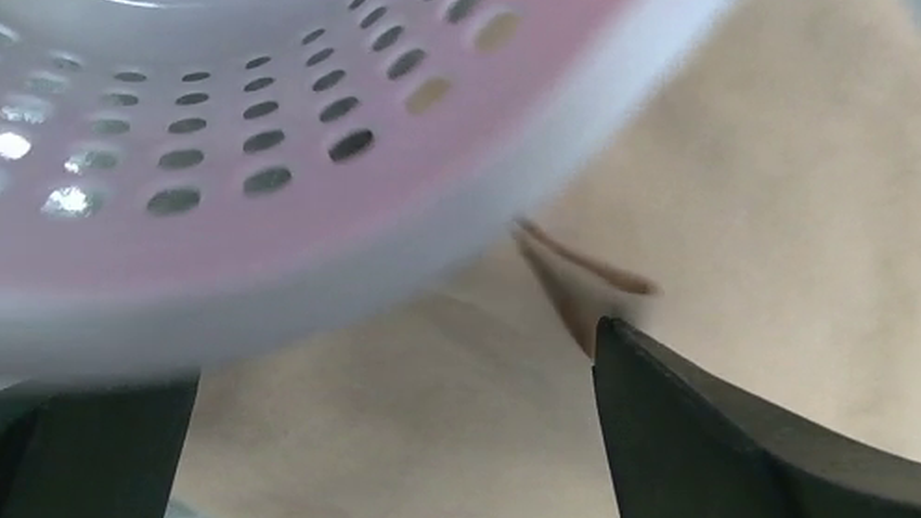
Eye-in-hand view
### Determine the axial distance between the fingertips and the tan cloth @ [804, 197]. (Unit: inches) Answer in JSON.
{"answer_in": 2.2}

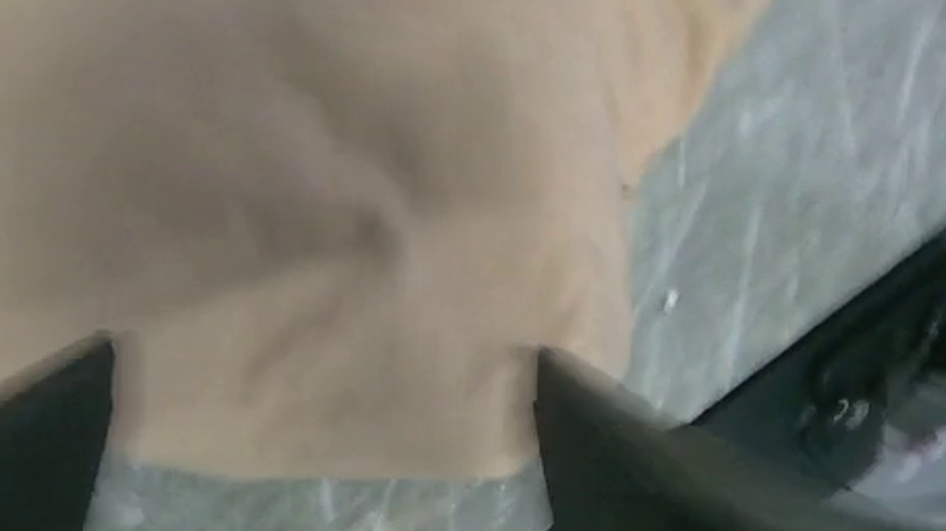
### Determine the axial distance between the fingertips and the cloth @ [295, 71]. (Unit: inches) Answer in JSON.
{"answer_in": 2.7}

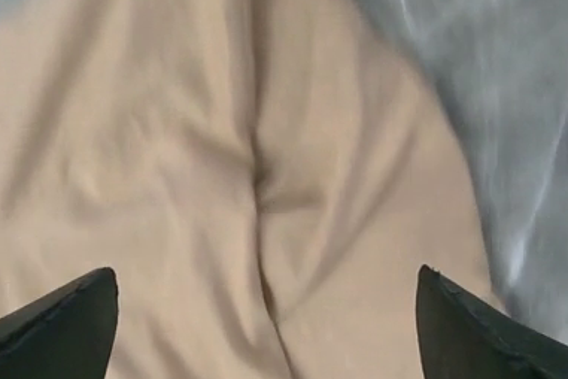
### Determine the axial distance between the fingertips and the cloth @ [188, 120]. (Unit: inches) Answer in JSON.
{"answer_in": 5.6}

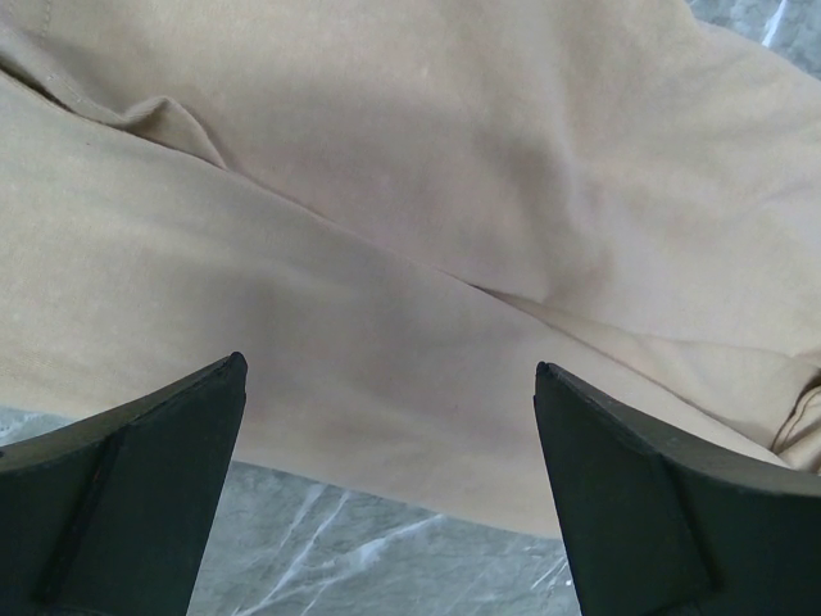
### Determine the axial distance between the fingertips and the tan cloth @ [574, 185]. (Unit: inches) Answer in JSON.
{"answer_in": 3.1}

